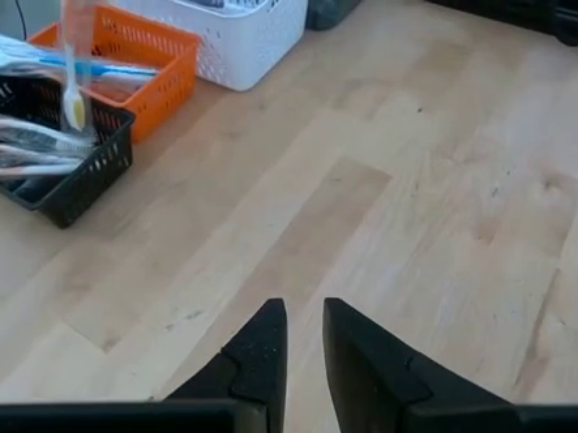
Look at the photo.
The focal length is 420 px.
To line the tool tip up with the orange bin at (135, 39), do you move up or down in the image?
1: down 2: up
2: up

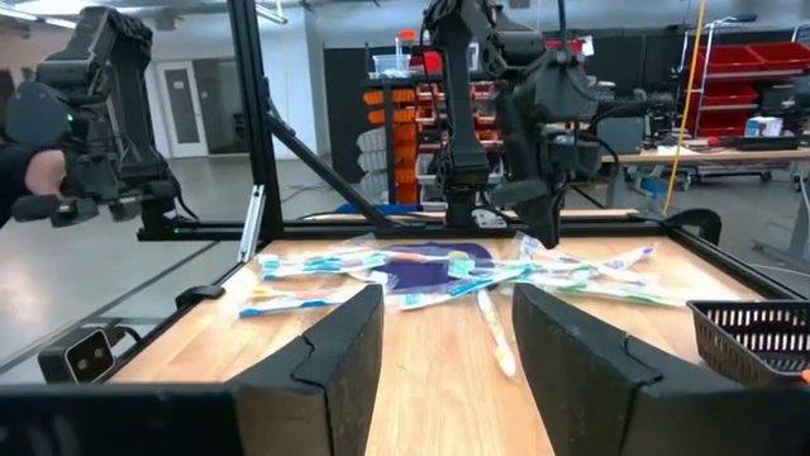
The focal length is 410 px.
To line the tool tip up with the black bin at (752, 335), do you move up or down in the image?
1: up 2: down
2: down

